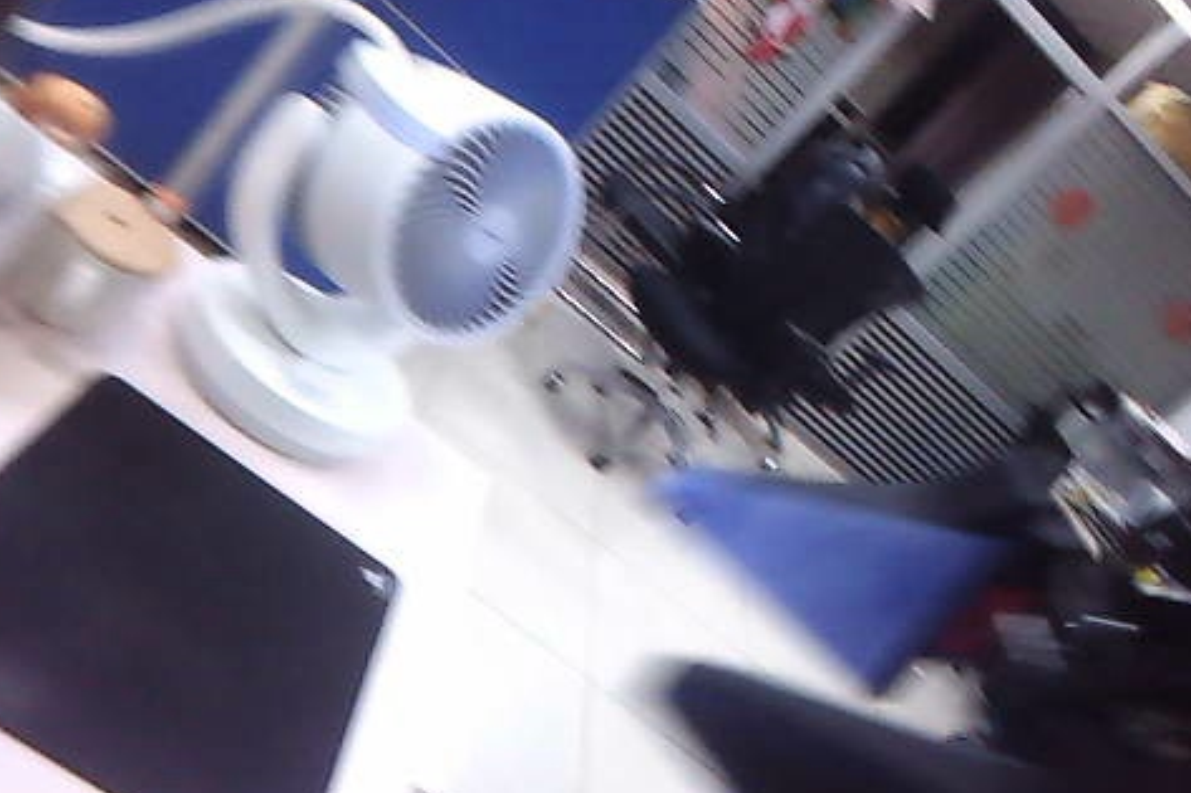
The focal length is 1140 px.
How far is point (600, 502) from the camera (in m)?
3.24
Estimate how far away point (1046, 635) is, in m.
0.23
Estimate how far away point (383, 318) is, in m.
0.93
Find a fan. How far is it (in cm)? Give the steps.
Location: (429, 192)
Edge pixels: (203, 391), (511, 104)
Size in the image = √((511 − 203)² + (391 − 104)²) = 421 px
Real size ≈ 32.4 cm
Depth = focal length × real size ÷ size in the image = 1140 × 32.4 ÷ 421 = 87.7 cm
